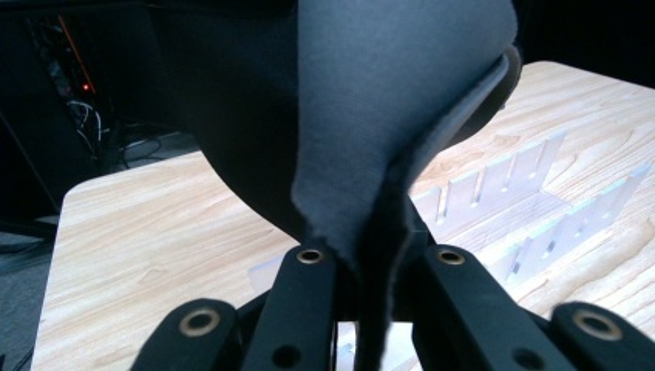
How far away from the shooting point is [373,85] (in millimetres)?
72

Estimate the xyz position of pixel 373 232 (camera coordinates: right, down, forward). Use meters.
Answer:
(0.011, 0.011, 0.081)

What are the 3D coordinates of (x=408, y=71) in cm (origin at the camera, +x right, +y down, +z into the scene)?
(1.7, -2.5, 7.2)

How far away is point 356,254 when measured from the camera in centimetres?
8.2

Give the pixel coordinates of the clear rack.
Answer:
(532, 203)

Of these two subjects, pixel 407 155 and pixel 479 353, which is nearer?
pixel 479 353

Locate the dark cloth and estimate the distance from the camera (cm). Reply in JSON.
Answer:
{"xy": [386, 101], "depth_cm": 7.3}

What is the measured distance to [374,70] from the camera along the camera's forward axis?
7.1cm

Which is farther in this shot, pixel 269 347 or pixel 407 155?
pixel 407 155

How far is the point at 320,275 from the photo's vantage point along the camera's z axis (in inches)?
2.77

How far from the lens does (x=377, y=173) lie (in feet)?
0.26

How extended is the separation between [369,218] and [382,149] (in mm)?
17

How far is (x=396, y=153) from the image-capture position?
79mm

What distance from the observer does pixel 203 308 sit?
0.199 feet

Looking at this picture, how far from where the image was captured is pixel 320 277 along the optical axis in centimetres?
7.0

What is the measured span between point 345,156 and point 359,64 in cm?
2.0

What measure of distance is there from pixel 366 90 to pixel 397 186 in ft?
0.08

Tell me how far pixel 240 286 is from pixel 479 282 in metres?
0.34

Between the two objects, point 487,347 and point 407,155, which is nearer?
point 487,347
